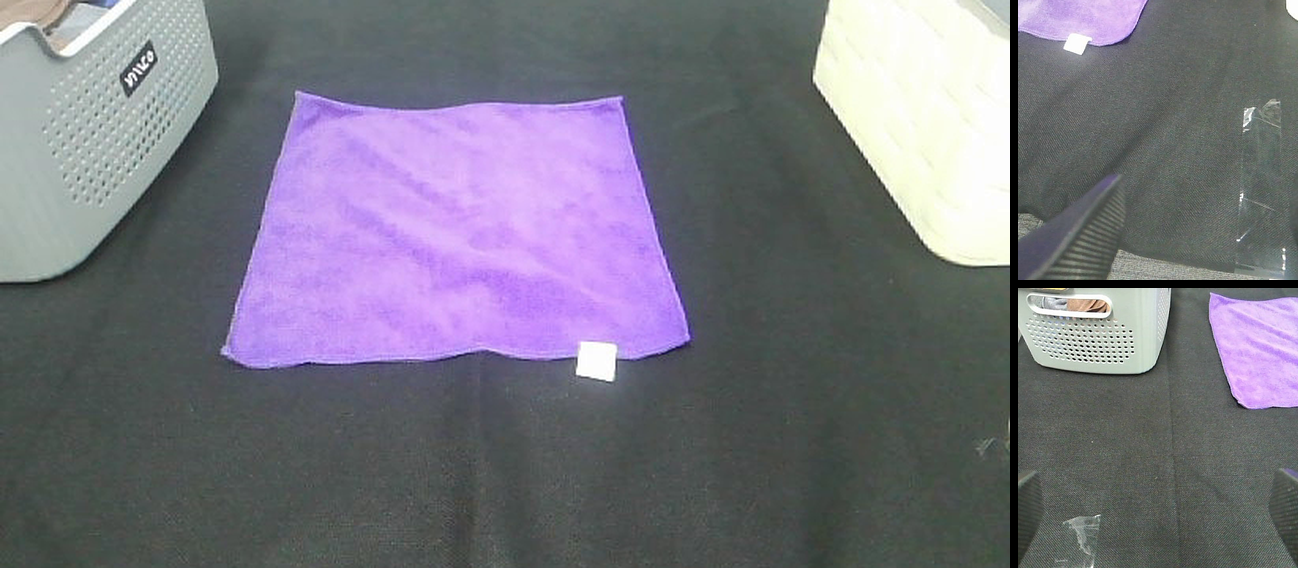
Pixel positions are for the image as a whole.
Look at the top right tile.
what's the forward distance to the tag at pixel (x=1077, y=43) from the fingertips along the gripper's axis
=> approx. 36 cm
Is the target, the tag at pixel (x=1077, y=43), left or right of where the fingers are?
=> left
